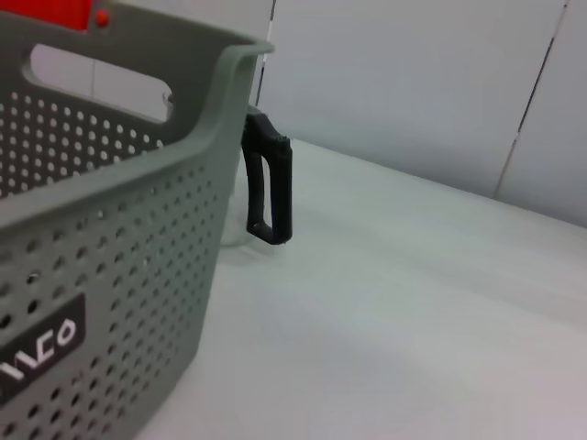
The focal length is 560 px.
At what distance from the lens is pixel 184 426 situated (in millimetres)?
303

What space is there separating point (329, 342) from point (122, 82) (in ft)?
1.985

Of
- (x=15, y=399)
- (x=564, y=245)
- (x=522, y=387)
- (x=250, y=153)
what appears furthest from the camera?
(x=564, y=245)

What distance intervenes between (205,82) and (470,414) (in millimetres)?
263

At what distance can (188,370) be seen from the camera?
344 millimetres

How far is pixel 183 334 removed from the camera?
11.75 inches

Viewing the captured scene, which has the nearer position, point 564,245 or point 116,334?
point 116,334

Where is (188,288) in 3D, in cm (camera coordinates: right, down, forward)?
(-5.0, 3.3, 28.4)

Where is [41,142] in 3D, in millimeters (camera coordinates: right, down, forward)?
(-163, -54, 375)

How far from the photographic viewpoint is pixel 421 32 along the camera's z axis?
0.792 meters

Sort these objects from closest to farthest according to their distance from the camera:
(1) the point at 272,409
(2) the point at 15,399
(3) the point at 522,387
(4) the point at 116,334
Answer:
(2) the point at 15,399, (4) the point at 116,334, (1) the point at 272,409, (3) the point at 522,387

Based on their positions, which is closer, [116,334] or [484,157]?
[116,334]

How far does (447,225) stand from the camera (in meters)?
0.672

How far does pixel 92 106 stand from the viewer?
35.8 cm

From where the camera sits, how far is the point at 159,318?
0.257m

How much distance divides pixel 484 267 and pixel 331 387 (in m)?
0.291

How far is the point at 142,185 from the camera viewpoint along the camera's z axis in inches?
8.14

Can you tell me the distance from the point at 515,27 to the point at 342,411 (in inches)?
24.50

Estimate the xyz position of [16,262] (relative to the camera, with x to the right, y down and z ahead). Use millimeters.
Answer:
(-76, 11, 158)

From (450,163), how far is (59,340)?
0.738m

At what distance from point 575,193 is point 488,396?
20.37 inches

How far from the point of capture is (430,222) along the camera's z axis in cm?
66.7

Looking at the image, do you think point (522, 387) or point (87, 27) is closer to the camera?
point (87, 27)
